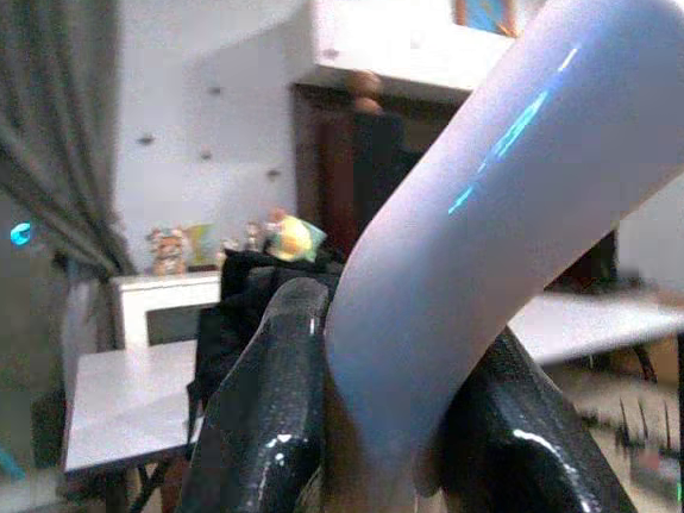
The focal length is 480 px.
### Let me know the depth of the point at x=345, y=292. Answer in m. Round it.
0.07 m

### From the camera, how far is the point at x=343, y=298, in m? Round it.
0.07 m

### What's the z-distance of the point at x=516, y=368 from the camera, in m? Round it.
0.06 m

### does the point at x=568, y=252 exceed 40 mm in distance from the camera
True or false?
true

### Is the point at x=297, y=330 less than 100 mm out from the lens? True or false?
true

